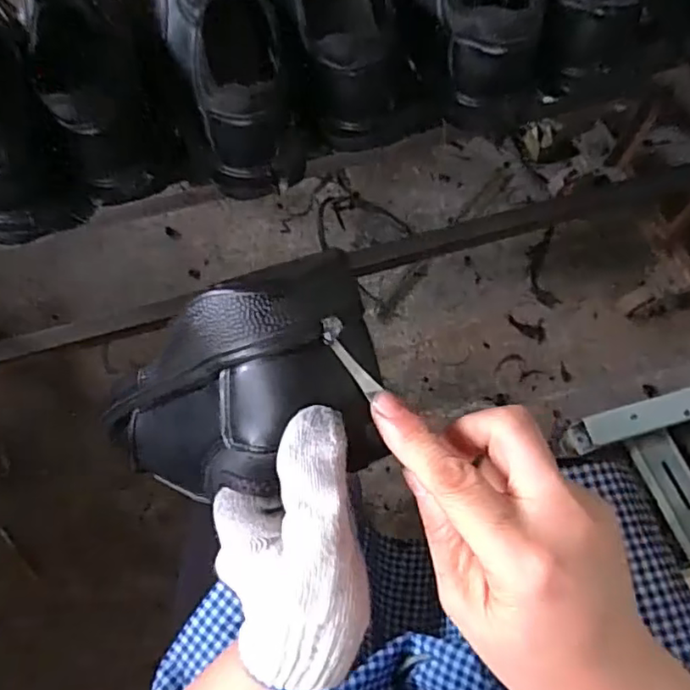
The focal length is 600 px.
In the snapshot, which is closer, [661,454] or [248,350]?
[248,350]

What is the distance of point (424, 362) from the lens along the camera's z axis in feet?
3.620

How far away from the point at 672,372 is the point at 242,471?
108.1 centimetres

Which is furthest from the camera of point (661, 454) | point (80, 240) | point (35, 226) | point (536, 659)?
point (80, 240)

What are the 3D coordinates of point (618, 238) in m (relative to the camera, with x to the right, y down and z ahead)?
(0.505, -0.191, 1.179)

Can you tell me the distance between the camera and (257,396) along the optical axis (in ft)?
0.784

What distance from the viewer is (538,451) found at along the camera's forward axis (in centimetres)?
22.8

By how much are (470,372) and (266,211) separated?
0.527 metres

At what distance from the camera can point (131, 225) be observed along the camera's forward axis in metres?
1.209

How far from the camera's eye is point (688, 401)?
1.042m

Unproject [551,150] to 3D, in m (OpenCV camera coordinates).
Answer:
(0.406, -0.381, 1.268)

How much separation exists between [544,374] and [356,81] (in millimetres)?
767

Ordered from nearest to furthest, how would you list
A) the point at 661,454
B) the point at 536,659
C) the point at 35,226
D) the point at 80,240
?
the point at 536,659 < the point at 35,226 < the point at 661,454 < the point at 80,240

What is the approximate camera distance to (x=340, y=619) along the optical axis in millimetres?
238

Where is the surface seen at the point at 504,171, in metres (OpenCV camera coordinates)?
(0.332, -0.360, 1.337)

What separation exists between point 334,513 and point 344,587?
3.4 centimetres

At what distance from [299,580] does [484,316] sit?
38.83 inches

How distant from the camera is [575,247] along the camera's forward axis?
1212mm

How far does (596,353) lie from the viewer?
113.8 centimetres

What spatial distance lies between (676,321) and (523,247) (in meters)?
0.308

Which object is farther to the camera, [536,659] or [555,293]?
[555,293]

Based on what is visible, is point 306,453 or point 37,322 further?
point 37,322

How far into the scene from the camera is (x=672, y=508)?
1.011 m
